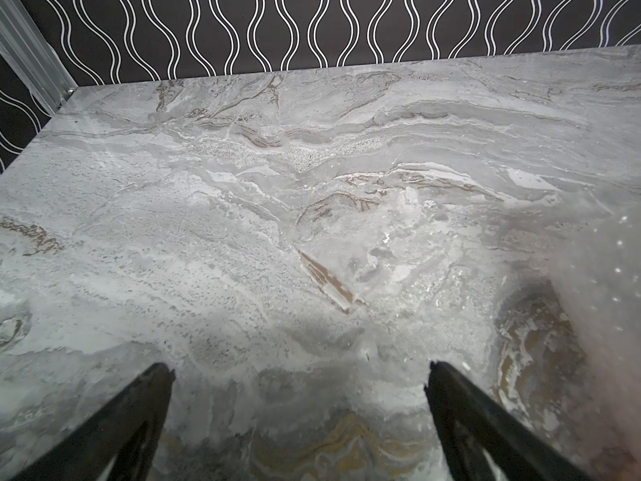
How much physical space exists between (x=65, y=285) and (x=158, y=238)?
0.061 m

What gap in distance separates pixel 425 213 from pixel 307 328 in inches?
4.75

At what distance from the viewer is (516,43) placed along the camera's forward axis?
1.214 ft

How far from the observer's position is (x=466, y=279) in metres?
0.177

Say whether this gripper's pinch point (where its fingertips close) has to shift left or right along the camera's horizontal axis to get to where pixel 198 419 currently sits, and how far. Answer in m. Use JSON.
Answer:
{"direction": "left", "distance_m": 0.054}

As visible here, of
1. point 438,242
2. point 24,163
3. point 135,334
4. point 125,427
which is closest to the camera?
point 125,427

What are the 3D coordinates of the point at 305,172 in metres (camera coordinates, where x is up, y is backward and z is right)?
(0.055, -0.232, -0.014)

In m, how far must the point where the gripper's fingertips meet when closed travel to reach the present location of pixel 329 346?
0.057

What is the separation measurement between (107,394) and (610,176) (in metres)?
0.379

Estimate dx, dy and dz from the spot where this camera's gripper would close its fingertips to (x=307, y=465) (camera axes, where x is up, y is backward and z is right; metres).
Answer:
(-0.047, -0.026, 0.000)

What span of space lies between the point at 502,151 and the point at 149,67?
17.53 inches

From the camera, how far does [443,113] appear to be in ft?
0.939

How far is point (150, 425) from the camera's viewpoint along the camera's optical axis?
0.276 ft

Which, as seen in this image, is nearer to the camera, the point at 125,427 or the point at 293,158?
the point at 125,427

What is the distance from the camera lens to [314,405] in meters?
0.136

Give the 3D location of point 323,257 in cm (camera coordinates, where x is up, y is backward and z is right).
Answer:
(-1.0, -18.4, 0.1)

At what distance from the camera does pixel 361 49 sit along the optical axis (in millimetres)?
360

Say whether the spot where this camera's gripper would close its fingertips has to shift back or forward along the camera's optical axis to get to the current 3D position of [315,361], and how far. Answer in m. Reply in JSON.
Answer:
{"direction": "forward", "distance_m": 0.051}

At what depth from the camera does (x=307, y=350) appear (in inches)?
5.91

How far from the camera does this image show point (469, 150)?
0.251m

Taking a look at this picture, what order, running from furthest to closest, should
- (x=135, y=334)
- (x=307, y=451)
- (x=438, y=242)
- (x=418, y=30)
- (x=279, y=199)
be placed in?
(x=418, y=30) → (x=279, y=199) → (x=438, y=242) → (x=135, y=334) → (x=307, y=451)

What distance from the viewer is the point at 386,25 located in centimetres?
34.2

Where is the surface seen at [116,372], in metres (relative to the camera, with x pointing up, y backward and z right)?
(-0.067, -0.141, -0.111)

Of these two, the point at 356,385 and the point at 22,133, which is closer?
the point at 356,385

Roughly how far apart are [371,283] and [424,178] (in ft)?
0.350

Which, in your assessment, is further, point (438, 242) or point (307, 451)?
point (438, 242)

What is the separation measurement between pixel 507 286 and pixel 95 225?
291 millimetres
